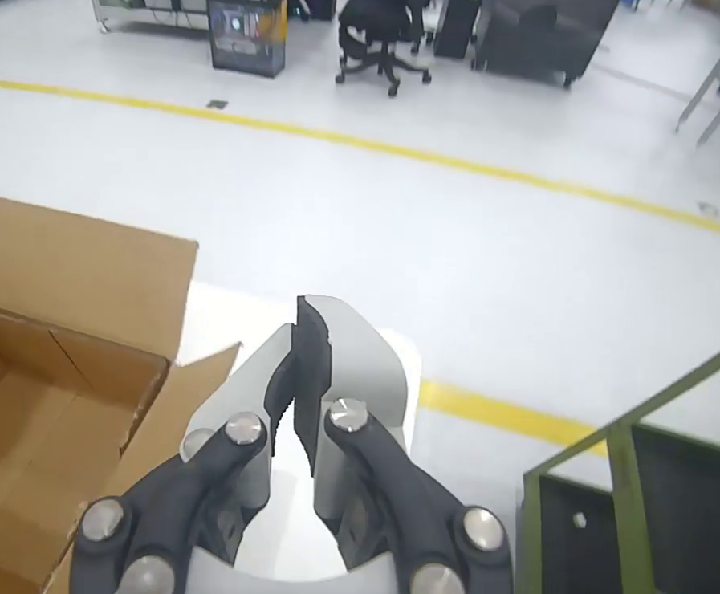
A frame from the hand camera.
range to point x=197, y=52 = 9 feet
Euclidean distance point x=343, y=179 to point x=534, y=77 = 7 feet
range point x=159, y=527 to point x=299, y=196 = 6 feet
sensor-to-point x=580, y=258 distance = 6 feet
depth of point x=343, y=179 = 6 feet
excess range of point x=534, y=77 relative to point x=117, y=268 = 9 feet
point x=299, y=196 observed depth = 6 feet
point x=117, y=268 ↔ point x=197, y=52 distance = 10 feet
